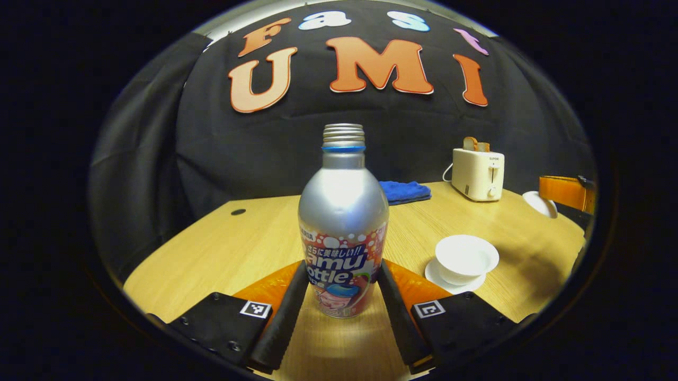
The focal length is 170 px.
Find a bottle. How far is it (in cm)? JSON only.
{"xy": [342, 202], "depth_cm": 8.3}
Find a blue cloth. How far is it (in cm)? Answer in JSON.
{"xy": [410, 192], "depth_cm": 42.2}
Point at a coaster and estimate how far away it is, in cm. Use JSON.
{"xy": [431, 274], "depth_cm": 16.0}
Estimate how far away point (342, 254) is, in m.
0.087
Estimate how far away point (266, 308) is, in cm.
6.2
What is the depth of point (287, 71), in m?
0.409
